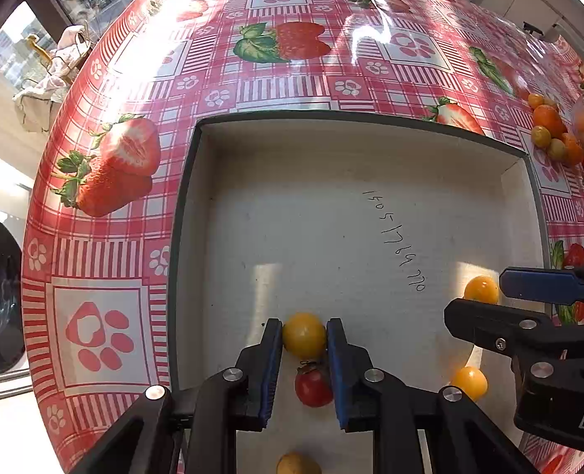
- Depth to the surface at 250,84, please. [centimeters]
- about 17.3 centimeters
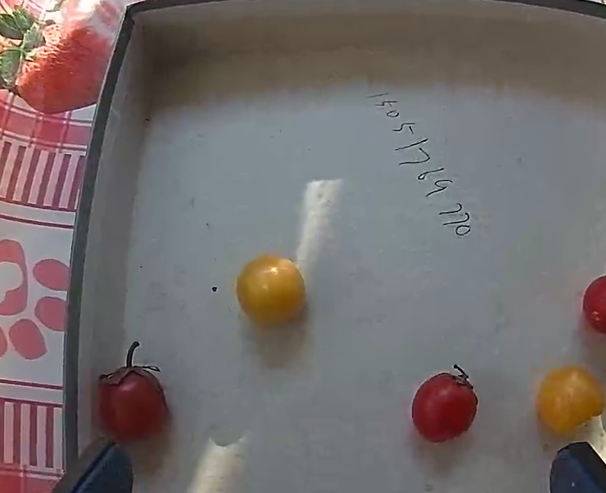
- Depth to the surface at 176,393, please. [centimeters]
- about 16.7 centimeters
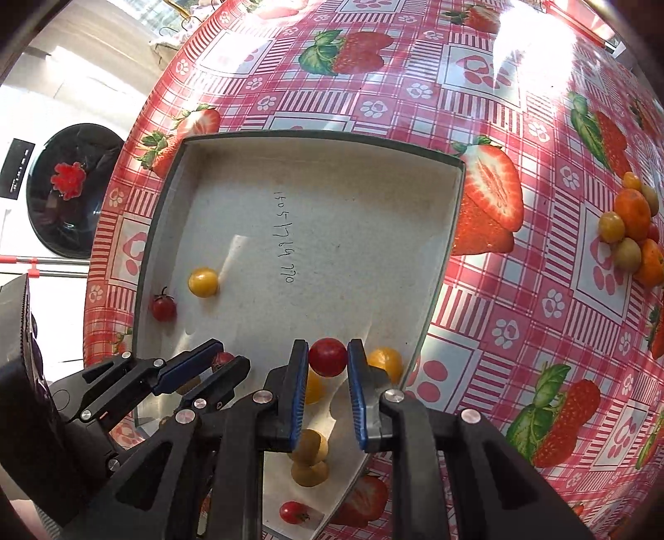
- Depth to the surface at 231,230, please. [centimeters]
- about 18.1 centimeters
